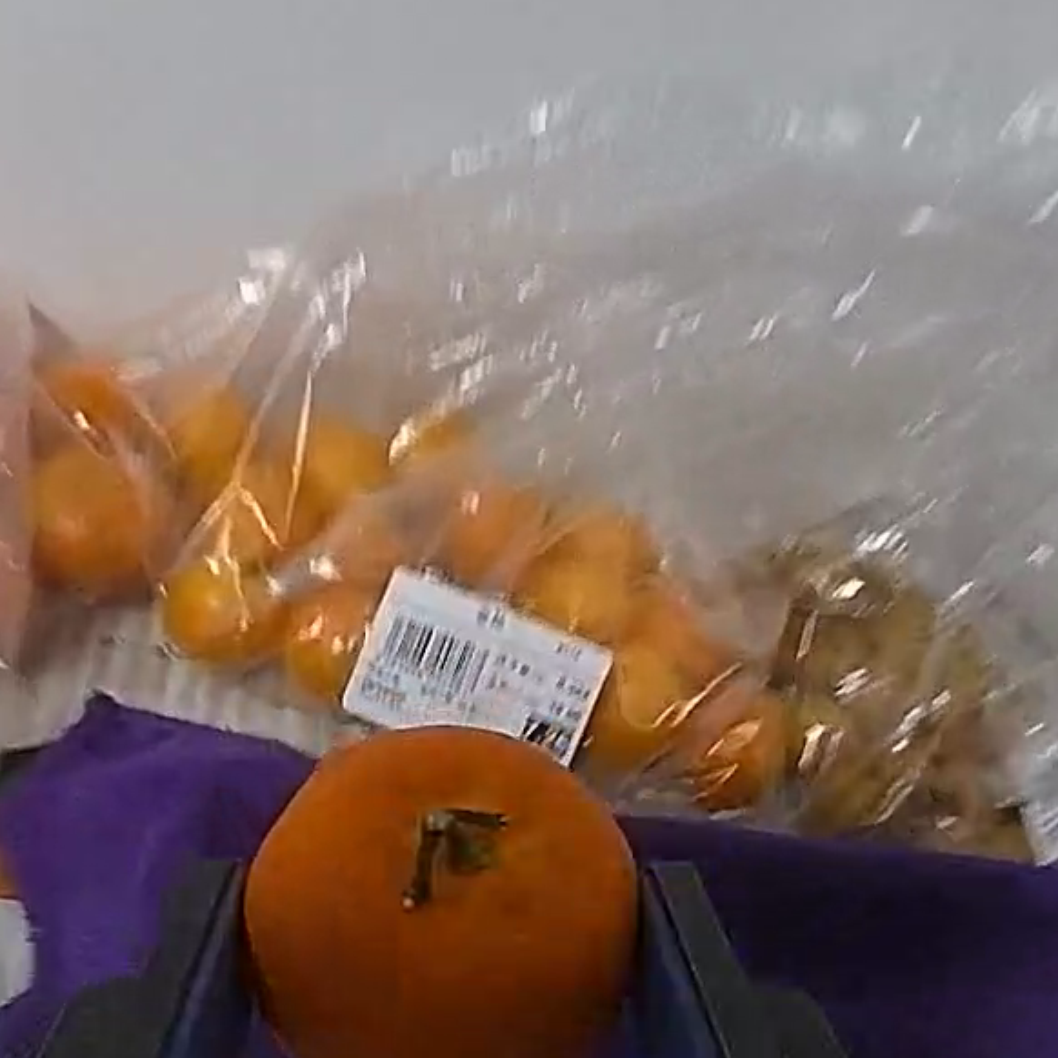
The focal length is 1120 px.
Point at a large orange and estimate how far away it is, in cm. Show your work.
Position in the image: (442, 900)
Edge pixels: (246, 924), (635, 924)
Size in pixels = 635 − 246 = 389 px
Actual size ≈ 3.7 cm
Distance = focal length × actual size ÷ size in pixels = 1120 × 3.7 ÷ 389 = 10.7 cm
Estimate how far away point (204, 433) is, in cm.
27.1
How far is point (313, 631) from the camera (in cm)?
26.7
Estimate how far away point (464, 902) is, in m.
0.098
